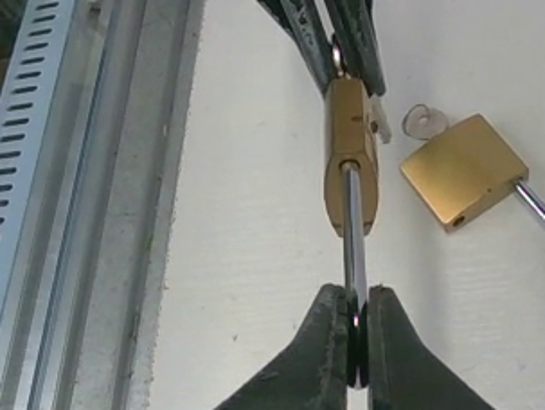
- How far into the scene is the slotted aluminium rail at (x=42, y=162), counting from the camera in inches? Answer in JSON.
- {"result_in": 16.6}
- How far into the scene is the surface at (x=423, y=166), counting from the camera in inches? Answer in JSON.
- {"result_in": 12.7}
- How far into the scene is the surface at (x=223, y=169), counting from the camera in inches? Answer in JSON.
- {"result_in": 14.8}
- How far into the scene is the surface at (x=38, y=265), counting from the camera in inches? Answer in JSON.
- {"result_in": 15.4}
